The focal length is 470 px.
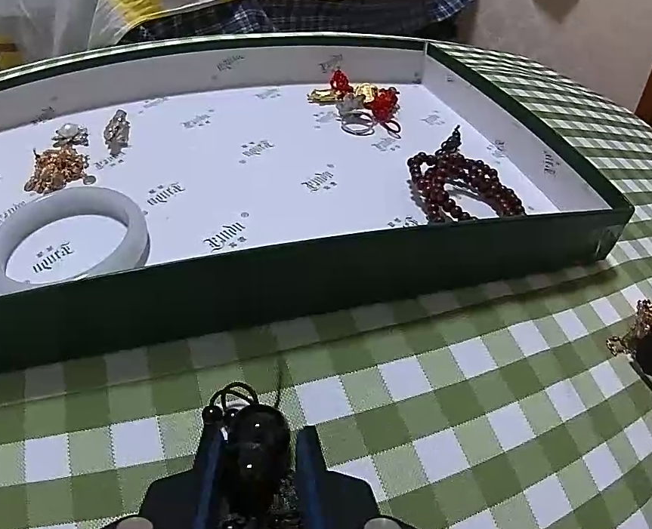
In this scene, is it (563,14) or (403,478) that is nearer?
(403,478)

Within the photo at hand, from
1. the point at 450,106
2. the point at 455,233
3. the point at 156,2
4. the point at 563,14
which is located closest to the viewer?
the point at 455,233

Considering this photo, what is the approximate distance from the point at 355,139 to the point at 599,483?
207 millimetres

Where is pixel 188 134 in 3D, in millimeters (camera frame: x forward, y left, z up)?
(243, 73, 73)

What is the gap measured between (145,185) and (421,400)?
15.4cm

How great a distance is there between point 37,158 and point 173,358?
0.471 feet

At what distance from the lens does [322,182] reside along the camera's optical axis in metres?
0.220

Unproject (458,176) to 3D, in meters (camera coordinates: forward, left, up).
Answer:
(0.233, -0.069, 0.047)

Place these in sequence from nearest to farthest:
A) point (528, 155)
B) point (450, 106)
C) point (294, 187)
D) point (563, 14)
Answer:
point (294, 187) → point (528, 155) → point (450, 106) → point (563, 14)

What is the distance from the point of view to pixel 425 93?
1.075 feet

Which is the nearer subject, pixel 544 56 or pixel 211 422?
pixel 211 422

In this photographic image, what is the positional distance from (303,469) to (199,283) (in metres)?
0.060

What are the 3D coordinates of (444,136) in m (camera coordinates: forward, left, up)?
(0.278, -0.075, 0.081)

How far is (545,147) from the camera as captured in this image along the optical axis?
0.240m

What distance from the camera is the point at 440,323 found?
16.7 cm

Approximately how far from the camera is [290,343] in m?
0.151

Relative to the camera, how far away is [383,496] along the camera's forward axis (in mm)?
117

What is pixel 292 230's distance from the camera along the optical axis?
192 millimetres

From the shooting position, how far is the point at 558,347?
16.7 cm

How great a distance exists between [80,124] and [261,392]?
0.211 m

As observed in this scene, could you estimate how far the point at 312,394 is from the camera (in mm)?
138

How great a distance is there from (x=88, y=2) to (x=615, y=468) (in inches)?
22.73

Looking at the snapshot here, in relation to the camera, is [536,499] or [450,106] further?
[450,106]
